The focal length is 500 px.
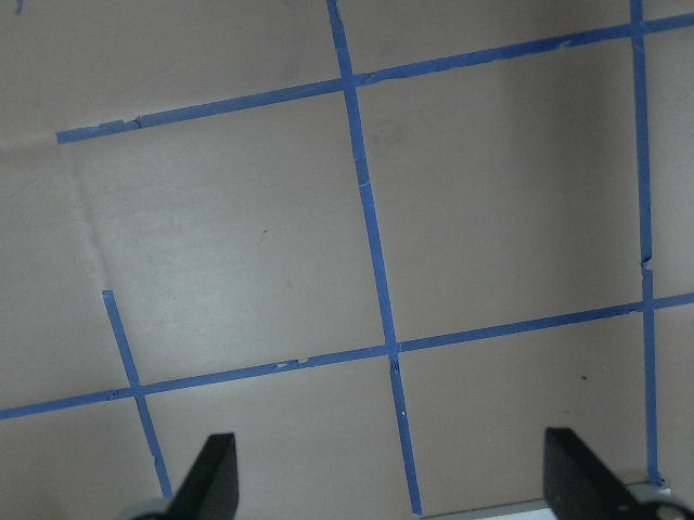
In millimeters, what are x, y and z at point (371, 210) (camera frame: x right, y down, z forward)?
(16, -40, 438)

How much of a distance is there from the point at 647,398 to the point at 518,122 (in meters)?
0.297

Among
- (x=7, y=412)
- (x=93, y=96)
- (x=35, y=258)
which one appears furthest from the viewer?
(x=7, y=412)

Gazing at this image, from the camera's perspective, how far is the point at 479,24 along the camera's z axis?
0.402 metres

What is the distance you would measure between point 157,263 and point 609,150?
1.332 feet

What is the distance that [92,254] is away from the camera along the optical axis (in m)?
0.445

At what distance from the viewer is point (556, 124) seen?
0.422m

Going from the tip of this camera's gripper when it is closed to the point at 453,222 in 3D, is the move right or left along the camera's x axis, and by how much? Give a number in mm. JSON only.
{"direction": "right", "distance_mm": 78}

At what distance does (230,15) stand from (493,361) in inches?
14.92

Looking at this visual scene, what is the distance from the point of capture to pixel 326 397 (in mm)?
481

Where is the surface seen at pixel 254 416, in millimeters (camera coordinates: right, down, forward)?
(-96, 155, 485)

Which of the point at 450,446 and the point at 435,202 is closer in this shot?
the point at 435,202

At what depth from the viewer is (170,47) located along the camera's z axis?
405mm

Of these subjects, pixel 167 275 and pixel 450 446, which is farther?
pixel 450 446

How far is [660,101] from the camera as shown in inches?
16.42

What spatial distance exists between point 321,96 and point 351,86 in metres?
0.027

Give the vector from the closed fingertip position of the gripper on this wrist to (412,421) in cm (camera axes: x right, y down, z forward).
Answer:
(4.7, 10.1, 32.9)

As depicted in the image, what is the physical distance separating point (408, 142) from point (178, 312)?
25.6cm

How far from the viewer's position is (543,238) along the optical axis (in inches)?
17.53

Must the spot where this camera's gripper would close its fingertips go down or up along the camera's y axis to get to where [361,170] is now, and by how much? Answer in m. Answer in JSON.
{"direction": "up", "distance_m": 0.134}

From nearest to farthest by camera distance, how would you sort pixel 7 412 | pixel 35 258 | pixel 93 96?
1. pixel 93 96
2. pixel 35 258
3. pixel 7 412

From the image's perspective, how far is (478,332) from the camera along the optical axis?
0.466 m

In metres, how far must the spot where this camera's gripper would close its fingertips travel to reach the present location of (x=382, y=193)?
0.298

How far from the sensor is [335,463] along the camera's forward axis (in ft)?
1.635

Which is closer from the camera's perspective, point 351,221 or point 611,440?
point 351,221

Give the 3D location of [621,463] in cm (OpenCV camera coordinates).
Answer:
(27.0, 20.8, 50.2)

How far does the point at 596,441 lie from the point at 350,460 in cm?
24.5
